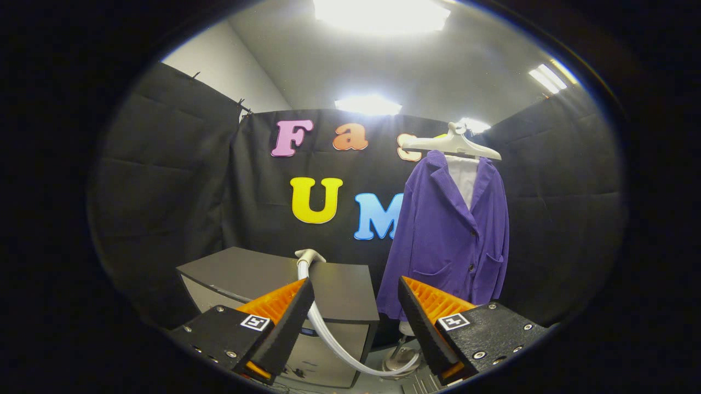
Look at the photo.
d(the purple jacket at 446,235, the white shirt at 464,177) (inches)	8.5
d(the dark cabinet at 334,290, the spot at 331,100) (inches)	118.2
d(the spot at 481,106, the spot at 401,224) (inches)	120.8
